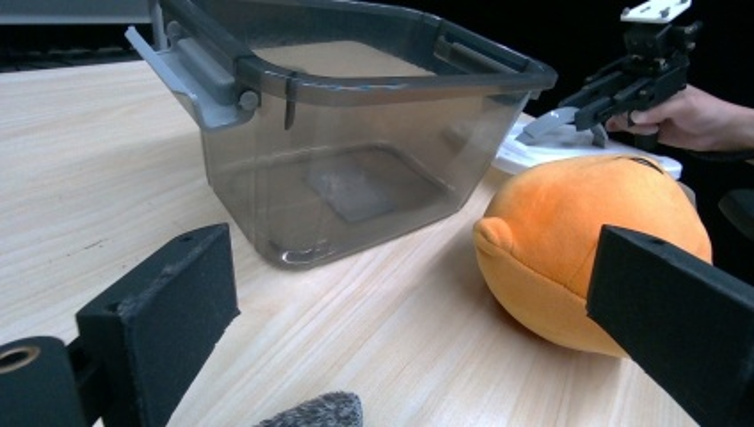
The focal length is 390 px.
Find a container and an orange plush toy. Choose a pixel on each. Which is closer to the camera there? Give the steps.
Container: pixel (354, 102), depth ≈ 16.5 cm
Orange plush toy: pixel (571, 194), depth ≈ 20.6 cm
Depths: 16.5 < 20.6
Closer to the camera: container
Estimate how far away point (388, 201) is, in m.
0.25
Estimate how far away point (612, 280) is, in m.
0.09
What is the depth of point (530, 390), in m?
0.21
